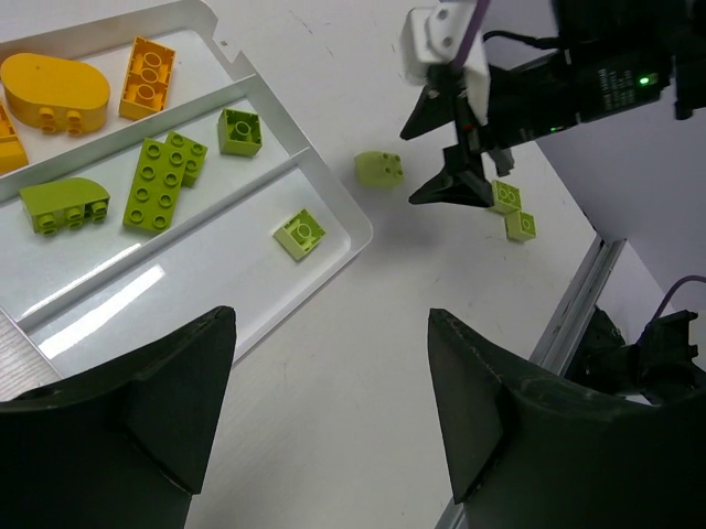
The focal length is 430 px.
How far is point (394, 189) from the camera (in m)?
0.485
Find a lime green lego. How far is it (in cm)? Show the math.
Location: (70, 203)
Endpoints: (60, 179), (73, 228)
Span in pixels = sqrt((73 - 60)^2 + (228 - 179)^2) = 51 px
True span: about 3.4 cm
Depth = focal length * true span / span in pixels = 430 * 3.4 / 51 = 28.7 cm
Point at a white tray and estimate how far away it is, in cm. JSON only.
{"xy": [94, 292], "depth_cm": 30.1}
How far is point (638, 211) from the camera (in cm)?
70.5
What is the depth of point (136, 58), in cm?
34.9
